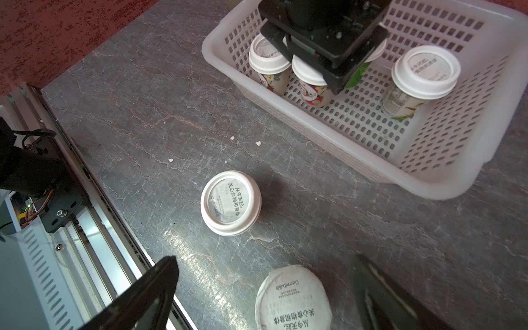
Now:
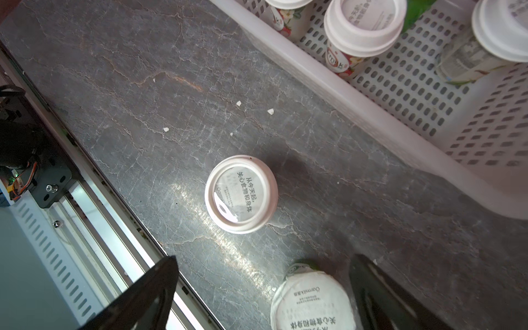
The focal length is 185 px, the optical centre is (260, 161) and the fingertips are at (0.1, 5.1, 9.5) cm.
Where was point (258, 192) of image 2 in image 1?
[245, 199]
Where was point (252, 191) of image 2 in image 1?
[240, 199]
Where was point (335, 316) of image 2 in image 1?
[314, 308]
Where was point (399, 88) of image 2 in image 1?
[357, 123]
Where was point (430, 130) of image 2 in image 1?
[385, 153]
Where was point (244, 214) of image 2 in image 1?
[232, 217]
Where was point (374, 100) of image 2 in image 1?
[339, 131]
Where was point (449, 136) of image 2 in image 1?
[399, 156]
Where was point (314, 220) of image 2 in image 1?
[297, 233]
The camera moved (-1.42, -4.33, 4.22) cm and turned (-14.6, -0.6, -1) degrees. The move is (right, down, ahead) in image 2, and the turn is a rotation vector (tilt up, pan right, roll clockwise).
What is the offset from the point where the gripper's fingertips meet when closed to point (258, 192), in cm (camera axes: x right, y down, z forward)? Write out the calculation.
In image 1: (245, 199)
Lens distortion: small
Without the rotation = (245, 199) rotated by (14.6, 0.6, 1) degrees = (247, 151)
Parallax in y = 151 - 192 = -41 px
Pixels from centre = 151 - 161 = -10 px
Depth = (focal length · move down - pixels from centre · move ahead) / parallax = (185 · (-4.33) - (-10) · 4.22) / (-41) = (-801.05 - (-42.2)) / (-41) = -758.85 / (-41) = 18.5 cm
Right of the camera ≈ -0.3 cm
Down from the camera ≈ 2.9 cm
Offset = (right, down, depth) - fingertips = (-0.3, 2.9, 18.5) - (0.1, 5.1, 9.5) = (-0.4, -2.2, 9.0) cm
Between the fingers? no
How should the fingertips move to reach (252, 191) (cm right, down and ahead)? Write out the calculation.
In image 1: (240, 199)
Lens distortion: small
Without the rotation = (240, 199) rotated by (14.6, 0.6, 1) degrees = (242, 151)
Parallax in y = 151 - 191 = -40 px
Pixels from centre = 151 - 161 = -10 px
Depth = (focal length · move down - pixels from centre · move ahead) / parallax = (185 · (-4.33) - (-10) · 4.22) / (-40) = (-801.05 - (-42.2)) / (-40) = -758.85 / (-40) = 19.0 cm
Right of the camera ≈ -0.8 cm
Down from the camera ≈ 2.8 cm
Offset = (right, down, depth) - fingertips = (-0.8, 2.8, 19.0) - (0.1, 5.1, 9.5) = (-0.9, -2.3, 9.5) cm
Between the fingers? no
